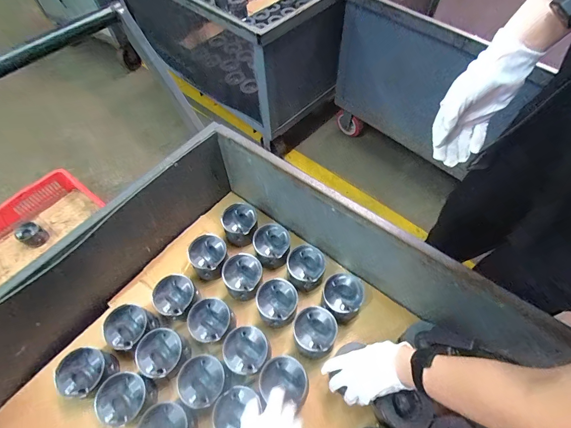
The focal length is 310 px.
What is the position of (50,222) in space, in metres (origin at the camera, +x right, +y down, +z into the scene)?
(-0.966, 0.034, 1.273)

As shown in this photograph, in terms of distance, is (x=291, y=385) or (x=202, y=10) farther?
(x=202, y=10)

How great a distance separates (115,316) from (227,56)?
1.143 metres

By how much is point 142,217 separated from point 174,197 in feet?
0.288

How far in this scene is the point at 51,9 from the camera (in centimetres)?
161.9

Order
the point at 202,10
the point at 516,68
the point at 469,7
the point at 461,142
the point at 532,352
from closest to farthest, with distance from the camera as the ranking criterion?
1. the point at 516,68
2. the point at 461,142
3. the point at 532,352
4. the point at 202,10
5. the point at 469,7

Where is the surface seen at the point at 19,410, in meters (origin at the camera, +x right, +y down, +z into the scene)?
(-0.490, 0.363, 0.571)

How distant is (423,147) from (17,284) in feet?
4.320

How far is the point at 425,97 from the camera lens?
115.9cm

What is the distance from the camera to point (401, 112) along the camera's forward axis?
1254 millimetres

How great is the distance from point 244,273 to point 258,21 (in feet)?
4.371

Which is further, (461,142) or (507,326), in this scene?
(507,326)

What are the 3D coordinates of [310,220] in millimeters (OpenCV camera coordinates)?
(61, 15, 750)

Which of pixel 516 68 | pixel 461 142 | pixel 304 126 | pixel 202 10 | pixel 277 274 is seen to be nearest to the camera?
pixel 516 68

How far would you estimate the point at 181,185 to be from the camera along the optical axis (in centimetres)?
74.2

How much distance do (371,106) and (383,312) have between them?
0.917 meters

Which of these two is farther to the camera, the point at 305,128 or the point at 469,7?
the point at 469,7

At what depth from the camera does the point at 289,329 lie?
2.260ft

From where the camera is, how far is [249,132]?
4.734ft

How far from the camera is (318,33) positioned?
3.973ft

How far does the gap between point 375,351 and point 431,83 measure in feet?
3.281

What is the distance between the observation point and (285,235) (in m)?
0.753

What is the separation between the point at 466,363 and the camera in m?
0.375
